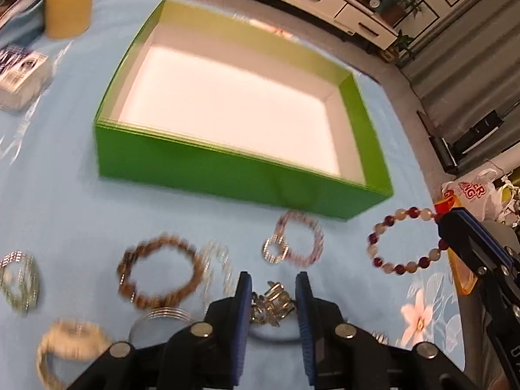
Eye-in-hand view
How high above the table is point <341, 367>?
150 millimetres.
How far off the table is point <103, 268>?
0 millimetres.
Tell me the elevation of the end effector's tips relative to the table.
95 millimetres.
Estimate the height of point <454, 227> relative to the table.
157 millimetres.
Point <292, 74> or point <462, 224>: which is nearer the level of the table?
Point <292, 74>.
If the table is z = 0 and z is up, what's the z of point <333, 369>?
150 millimetres.
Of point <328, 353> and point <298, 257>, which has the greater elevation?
Point <328, 353>.
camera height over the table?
211 millimetres.
